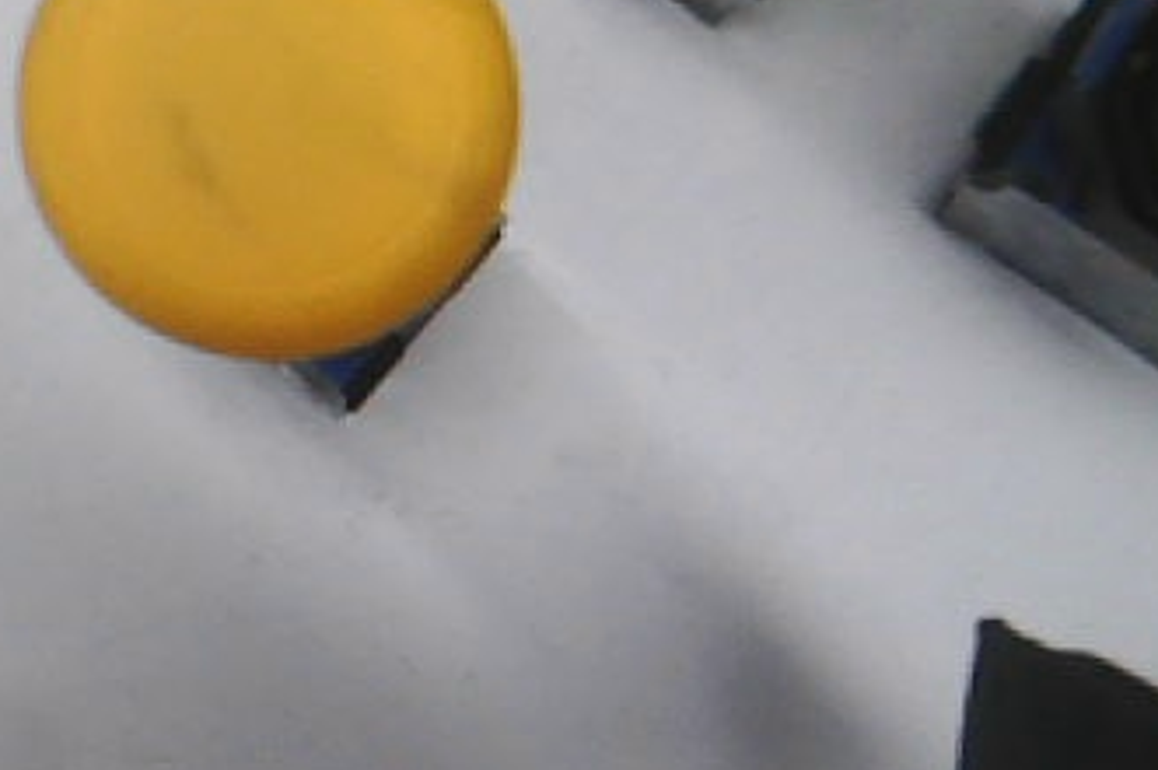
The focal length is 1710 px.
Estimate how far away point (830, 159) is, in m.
0.20
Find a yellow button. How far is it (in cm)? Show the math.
Position in the image: (271, 103)
Edges: (22, 112), (516, 112)
Span in the image = 516 - 22 = 494 px
True span: about 3.7 cm
Depth = focal length * true span / span in the image = 1710 * 3.7 / 494 = 12.8 cm
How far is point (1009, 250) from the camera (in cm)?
19.3
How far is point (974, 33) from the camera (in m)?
0.20
